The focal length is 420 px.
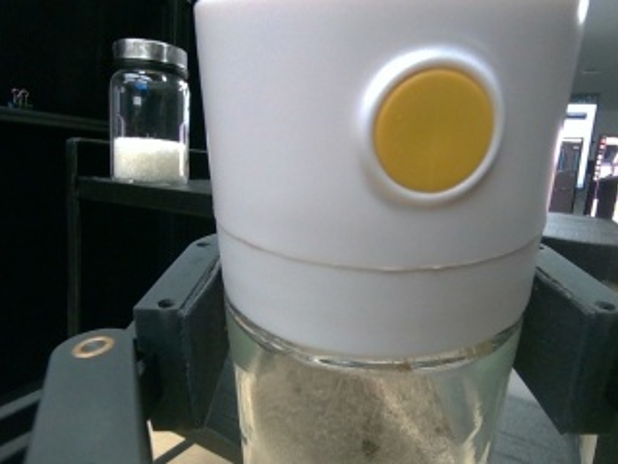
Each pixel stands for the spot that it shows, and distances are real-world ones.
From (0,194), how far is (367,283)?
4.411 ft

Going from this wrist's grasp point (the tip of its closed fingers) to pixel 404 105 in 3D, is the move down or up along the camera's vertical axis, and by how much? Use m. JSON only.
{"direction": "up", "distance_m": 0.022}

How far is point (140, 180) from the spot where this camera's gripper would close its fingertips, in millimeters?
234

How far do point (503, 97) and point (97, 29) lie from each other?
1555 mm

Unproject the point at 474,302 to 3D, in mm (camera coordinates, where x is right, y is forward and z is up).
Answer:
(26, 65, -11)

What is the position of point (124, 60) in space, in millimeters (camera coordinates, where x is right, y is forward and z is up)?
(-123, 285, 115)

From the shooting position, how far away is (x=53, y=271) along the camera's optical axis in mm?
1269

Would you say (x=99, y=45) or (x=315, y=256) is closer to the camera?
(x=315, y=256)

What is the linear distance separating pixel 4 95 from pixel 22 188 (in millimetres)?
243

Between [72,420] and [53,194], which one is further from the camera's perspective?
[53,194]

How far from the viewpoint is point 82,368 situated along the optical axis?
0.218 feet

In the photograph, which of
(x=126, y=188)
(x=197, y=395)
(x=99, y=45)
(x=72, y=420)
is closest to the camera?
(x=72, y=420)

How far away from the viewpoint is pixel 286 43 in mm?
53

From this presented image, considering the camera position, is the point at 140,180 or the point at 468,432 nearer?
the point at 468,432

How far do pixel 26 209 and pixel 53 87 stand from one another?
358mm

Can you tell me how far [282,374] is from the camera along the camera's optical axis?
0.232 ft

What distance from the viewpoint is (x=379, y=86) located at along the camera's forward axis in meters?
0.05

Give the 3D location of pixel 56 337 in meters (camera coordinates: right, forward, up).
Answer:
(-0.770, 1.307, -0.323)

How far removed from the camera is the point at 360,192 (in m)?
0.06

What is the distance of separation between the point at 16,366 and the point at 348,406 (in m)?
1.47

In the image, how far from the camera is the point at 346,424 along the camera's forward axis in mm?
69

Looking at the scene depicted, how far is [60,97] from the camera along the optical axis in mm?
1247

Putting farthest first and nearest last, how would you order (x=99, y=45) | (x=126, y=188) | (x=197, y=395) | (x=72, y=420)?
(x=99, y=45) > (x=126, y=188) > (x=197, y=395) > (x=72, y=420)

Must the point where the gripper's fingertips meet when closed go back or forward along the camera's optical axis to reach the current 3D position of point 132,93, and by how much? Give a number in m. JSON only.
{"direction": "forward", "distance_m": 0.178}

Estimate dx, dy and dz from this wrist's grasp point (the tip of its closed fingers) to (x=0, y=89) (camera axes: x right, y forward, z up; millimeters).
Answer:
(-807, 994, 373)

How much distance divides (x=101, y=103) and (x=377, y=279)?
1.53 m

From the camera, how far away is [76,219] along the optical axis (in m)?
0.32
